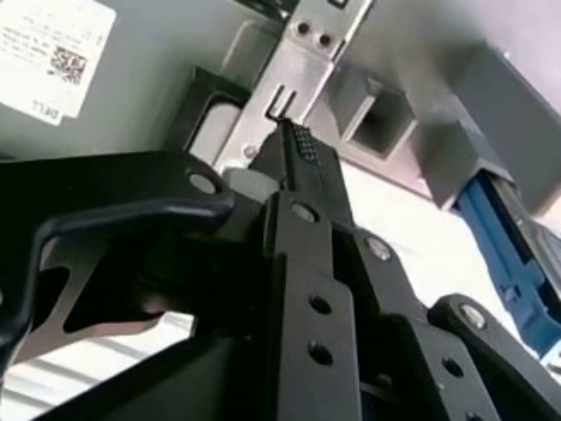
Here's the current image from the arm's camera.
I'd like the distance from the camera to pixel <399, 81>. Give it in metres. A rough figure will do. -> 0.37 metres
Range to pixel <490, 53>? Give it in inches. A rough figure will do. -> 14 inches
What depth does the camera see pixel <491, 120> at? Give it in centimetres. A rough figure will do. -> 32 centimetres
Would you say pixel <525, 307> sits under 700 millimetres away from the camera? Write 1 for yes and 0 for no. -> 1
